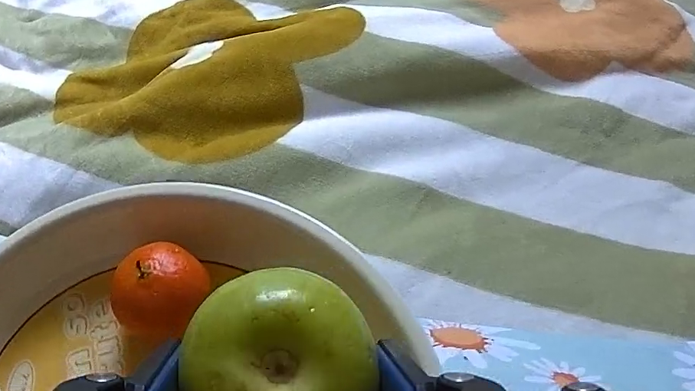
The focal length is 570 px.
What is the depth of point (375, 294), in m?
0.176
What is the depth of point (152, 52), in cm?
56.7
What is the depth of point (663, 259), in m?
0.371
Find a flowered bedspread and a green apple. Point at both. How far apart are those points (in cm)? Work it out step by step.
Flowered bedspread: pixel (525, 57), depth ≈ 47.5 cm
Green apple: pixel (277, 358), depth ≈ 11.5 cm
Offset in the image plane ≈ 28.9 cm
Depth offset = 47.5 - 11.5 = 36.0 cm
Total distance = √(offset in the image plane² + depth offset²) = √(28.9² + 36.0²) = 46.2 cm
